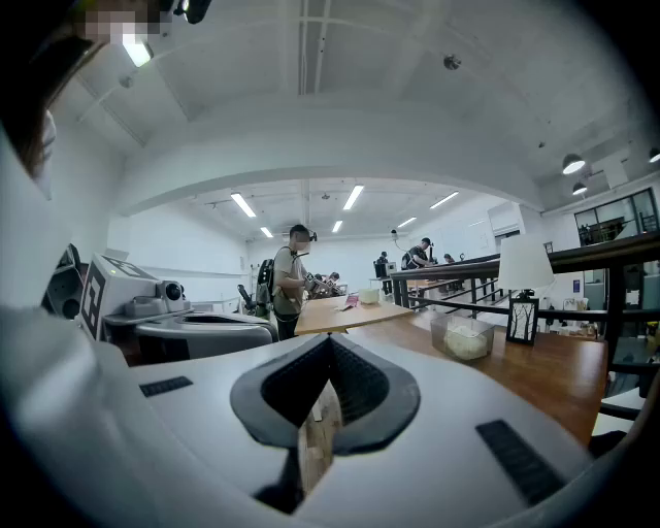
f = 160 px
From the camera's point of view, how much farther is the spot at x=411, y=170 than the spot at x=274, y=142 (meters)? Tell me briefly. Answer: Relative to the spot at x=274, y=142, the spot at x=411, y=170 is further back by 0.27 m.
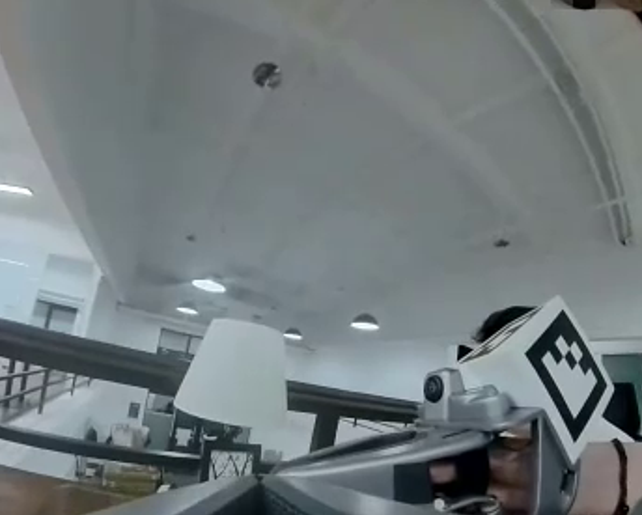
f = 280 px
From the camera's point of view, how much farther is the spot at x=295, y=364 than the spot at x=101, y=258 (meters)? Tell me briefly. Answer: Relative to the spot at x=101, y=258, the spot at x=295, y=364 is further back by 3.47 m.
